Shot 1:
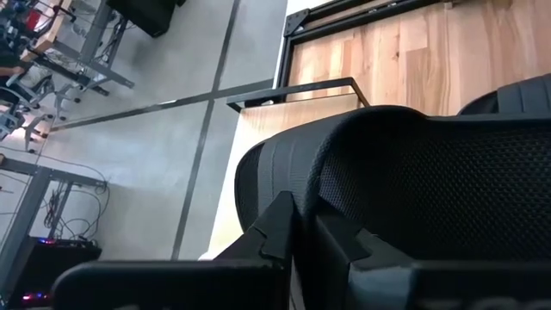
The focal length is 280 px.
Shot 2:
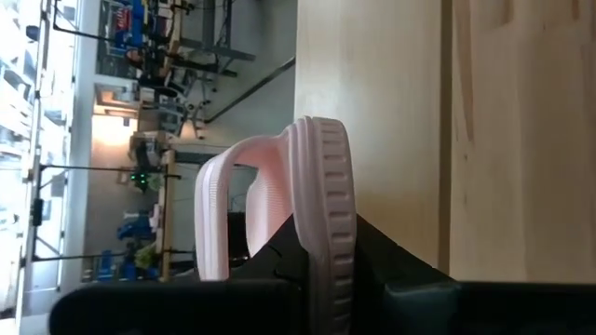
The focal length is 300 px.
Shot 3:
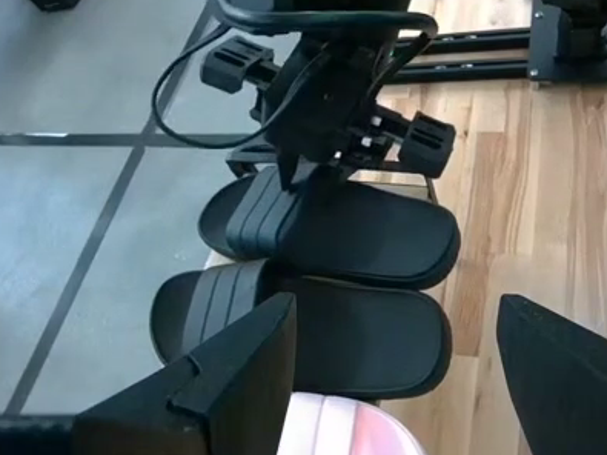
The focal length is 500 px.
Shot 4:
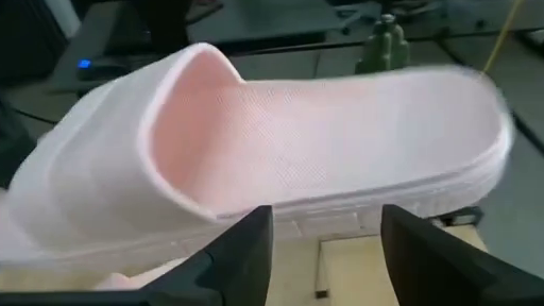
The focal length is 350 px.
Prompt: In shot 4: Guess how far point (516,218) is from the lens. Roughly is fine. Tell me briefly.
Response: I'd estimate 1.6 m.

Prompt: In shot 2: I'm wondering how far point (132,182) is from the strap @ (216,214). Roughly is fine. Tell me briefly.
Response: It's about 4.0 m.

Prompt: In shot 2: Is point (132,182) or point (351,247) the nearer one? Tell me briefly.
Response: The nearer one is point (351,247).

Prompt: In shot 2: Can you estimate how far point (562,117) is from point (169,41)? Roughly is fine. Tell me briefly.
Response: About 3.5 m.

